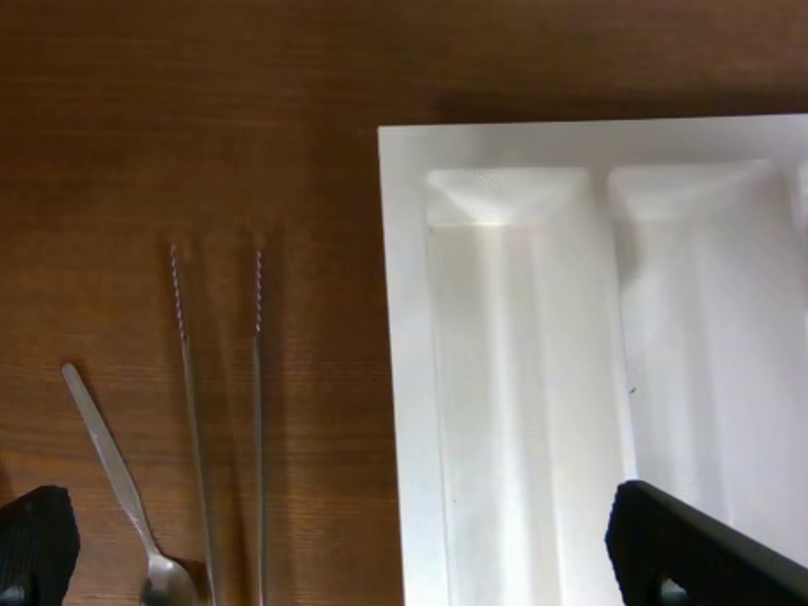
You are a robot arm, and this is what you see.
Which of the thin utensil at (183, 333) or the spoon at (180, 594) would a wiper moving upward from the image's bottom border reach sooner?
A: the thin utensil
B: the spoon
B
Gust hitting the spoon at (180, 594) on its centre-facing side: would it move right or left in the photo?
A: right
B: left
B
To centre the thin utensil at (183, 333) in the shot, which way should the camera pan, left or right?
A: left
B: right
A
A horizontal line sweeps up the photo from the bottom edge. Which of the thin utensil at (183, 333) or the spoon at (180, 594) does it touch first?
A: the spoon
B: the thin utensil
A
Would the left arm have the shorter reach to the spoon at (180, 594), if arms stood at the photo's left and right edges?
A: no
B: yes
B
